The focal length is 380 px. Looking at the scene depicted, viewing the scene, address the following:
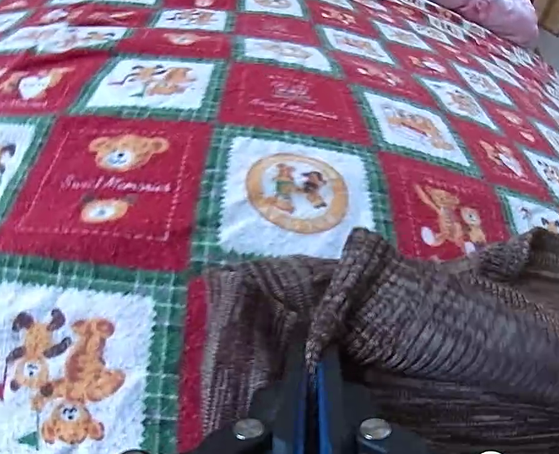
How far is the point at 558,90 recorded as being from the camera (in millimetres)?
686

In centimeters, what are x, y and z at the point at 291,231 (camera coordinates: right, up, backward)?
(0.5, -0.2, -16.2)

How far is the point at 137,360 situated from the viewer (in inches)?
4.57

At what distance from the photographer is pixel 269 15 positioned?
40.0 centimetres

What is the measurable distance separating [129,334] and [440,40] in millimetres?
626

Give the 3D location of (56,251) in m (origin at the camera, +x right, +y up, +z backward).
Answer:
(-0.092, -0.008, -0.135)

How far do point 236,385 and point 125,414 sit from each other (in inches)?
1.57

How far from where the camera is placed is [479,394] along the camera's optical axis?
11.6 cm

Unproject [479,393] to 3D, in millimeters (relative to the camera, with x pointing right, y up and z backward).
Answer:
(75, -62, -117)

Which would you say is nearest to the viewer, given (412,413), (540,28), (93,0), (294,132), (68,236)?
(412,413)

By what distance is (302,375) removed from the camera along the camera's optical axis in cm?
9.5

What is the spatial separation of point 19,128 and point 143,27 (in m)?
0.195

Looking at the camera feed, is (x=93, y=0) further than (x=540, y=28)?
No

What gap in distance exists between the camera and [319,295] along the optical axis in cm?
12.4

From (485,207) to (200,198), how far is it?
0.173 meters

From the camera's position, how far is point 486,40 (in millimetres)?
716

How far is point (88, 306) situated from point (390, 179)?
16.3 cm

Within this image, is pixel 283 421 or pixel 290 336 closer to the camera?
pixel 283 421

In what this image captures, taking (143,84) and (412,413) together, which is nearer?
(412,413)

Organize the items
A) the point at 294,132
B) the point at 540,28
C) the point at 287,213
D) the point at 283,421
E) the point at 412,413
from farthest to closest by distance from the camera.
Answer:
the point at 540,28 > the point at 294,132 > the point at 287,213 > the point at 412,413 > the point at 283,421

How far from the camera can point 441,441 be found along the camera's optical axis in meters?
0.104

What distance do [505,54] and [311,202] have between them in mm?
821

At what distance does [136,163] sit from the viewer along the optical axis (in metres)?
0.172
